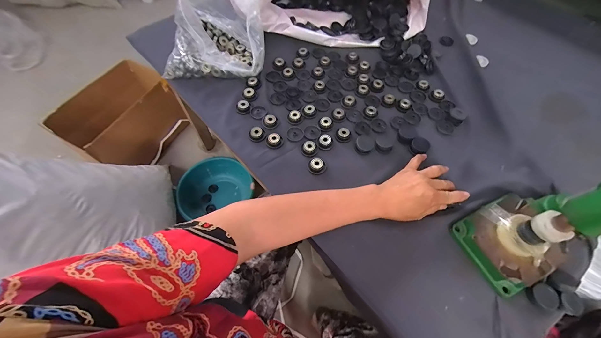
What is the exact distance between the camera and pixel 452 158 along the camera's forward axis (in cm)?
49.1

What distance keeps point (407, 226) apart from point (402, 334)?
0.510 ft

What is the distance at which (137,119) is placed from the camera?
2.892 ft

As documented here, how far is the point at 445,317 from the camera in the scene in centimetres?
36.0

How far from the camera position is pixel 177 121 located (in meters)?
1.02

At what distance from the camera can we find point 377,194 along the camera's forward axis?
39.9 centimetres

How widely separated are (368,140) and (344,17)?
405mm

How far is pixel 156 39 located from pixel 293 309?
34.14 inches

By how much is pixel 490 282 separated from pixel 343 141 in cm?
32.1

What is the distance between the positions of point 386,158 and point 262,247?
0.28 metres

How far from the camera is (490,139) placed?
0.50 meters

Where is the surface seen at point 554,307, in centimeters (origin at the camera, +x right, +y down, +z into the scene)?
(35.9, 19.6, 36.0)

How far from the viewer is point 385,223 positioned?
41.6 centimetres

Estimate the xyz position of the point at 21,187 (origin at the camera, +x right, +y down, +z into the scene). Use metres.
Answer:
(-0.535, 0.036, 0.489)

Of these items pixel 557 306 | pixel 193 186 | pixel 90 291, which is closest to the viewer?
pixel 90 291

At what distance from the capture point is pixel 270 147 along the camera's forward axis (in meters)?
0.49

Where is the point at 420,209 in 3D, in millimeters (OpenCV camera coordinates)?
(185, 63, 394)

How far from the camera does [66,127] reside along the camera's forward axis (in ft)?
2.94

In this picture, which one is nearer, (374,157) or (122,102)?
(374,157)

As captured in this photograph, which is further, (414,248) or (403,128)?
(403,128)

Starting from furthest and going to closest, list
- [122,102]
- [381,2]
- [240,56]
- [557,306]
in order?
[122,102]
[381,2]
[240,56]
[557,306]

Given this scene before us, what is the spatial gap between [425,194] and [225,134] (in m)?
0.38

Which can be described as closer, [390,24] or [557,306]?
[557,306]
